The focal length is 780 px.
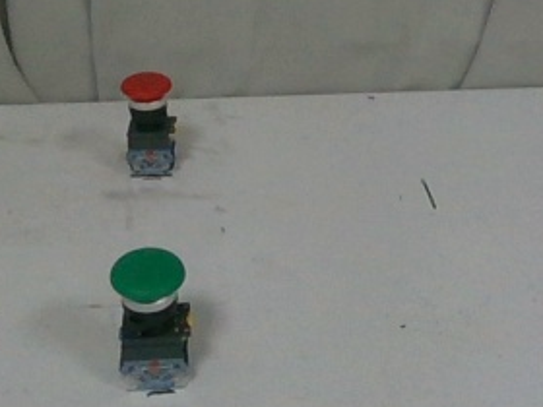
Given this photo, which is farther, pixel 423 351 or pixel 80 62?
pixel 80 62

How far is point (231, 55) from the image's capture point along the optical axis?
67.6 centimetres

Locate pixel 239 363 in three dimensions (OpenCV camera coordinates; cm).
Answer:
(-1.9, 9.1, 45.0)

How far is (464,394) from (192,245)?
0.660 feet

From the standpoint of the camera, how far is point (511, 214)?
0.575 meters

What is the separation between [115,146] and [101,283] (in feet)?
0.559

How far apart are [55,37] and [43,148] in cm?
9.8

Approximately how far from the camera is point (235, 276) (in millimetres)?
511

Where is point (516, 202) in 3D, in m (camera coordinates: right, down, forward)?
(0.179, -0.002, 0.586)

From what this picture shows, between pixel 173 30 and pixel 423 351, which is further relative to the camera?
pixel 173 30

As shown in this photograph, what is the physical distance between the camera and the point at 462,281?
0.512 m

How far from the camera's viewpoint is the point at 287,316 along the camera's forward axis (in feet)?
1.582

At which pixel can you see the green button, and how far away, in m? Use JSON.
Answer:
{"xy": [150, 320], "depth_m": 0.396}

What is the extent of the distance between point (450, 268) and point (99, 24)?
346 millimetres

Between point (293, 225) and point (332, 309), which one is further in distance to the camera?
point (293, 225)

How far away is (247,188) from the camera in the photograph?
592 millimetres

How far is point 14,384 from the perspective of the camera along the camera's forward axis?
43.1cm

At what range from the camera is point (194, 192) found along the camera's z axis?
58.6cm
